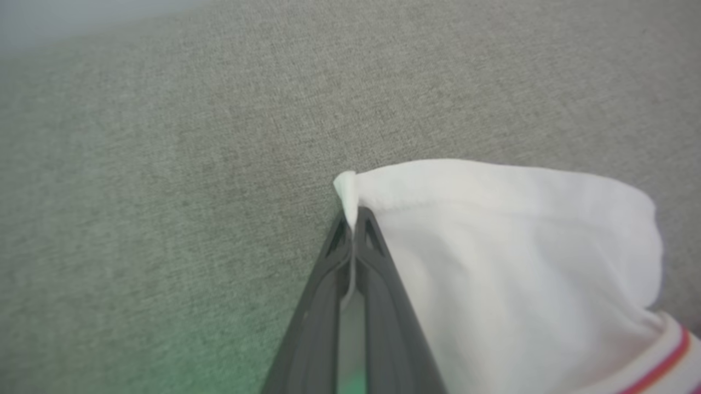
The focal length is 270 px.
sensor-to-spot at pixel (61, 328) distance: 3.0 inches
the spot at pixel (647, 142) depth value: 4.2 inches
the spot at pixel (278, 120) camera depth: 4.0 inches
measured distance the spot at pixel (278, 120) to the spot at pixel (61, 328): 3.8 inches
